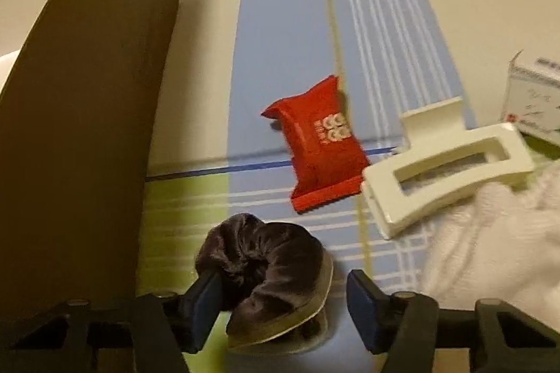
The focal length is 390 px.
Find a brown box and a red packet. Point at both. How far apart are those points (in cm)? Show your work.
Brown box: at (49, 142), depth ≈ 12.9 cm
Red packet: at (323, 142), depth ≈ 19.2 cm
Difference across the image ≈ 10.8 cm
Depth difference = 19.2 - 12.9 = 6.3 cm
Total distance = sqrt(difference across the image^2 + depth difference^2) = sqrt(10.8^2 + 6.3^2) = 12.5 cm
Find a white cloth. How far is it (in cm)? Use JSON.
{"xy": [513, 237], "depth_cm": 12.4}
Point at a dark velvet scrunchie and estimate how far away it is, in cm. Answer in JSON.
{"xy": [267, 269], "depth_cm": 14.5}
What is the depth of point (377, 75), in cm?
23.0
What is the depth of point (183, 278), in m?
0.191
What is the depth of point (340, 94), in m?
0.227
